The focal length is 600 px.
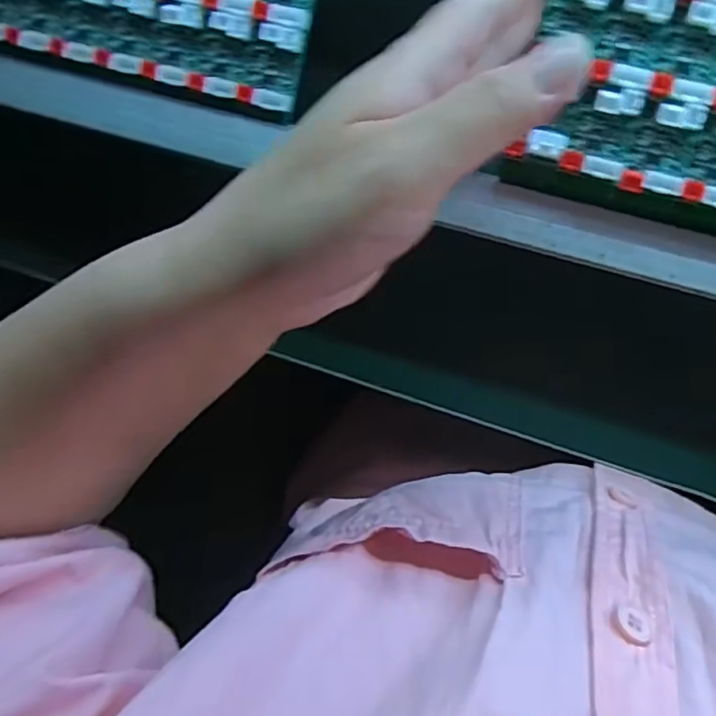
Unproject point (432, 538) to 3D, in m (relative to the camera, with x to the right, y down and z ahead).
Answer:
(0.028, 0.062, 0.219)

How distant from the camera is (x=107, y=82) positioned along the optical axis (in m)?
0.26

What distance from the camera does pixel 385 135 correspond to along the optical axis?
14.5cm

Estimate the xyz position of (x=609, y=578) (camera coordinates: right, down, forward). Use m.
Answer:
(0.091, 0.078, 0.218)

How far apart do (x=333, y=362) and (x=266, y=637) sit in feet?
0.51

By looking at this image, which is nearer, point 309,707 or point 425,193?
point 425,193

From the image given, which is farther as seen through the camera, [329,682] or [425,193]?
[329,682]

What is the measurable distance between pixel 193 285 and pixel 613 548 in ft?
0.59

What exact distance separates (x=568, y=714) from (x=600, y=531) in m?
0.08

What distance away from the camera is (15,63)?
27.0 cm

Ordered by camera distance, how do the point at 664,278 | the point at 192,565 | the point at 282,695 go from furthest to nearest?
the point at 192,565 > the point at 664,278 > the point at 282,695

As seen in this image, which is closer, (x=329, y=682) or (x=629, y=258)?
(x=329, y=682)

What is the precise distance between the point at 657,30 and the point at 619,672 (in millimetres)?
216

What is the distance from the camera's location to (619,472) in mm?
288

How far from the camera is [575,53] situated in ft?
0.47

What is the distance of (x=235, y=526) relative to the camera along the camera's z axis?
0.37 m

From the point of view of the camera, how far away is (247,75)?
9.81 inches

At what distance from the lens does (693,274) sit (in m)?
0.22

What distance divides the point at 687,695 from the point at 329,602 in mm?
113

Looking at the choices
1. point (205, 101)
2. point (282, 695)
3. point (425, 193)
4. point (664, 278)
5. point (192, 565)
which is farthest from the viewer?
point (192, 565)

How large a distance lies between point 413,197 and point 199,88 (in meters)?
0.15

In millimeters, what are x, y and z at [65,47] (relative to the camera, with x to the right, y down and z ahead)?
(-124, -134, 259)

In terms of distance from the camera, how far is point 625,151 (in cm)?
21.1
